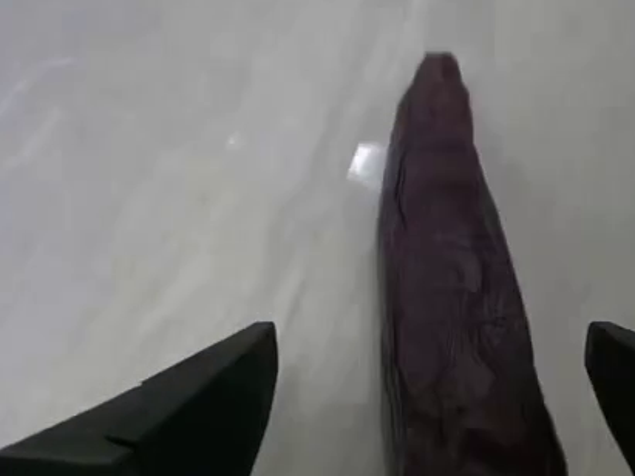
Input: Which horizontal and vertical shift centers the end effector on the large dark purple eggplant?
Output: I'd say 0.7 centimetres right and 0.9 centimetres down.
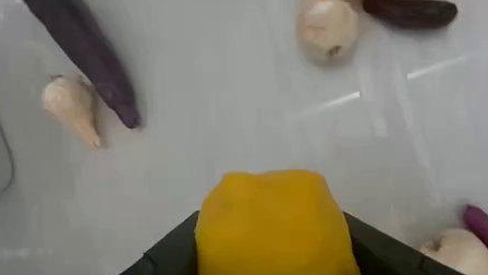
Input: Which horizontal and vertical shift centers the end effector on the long purple eggplant at 55,2?
Output: I'd say 16.3 centimetres left and 8.2 centimetres up.
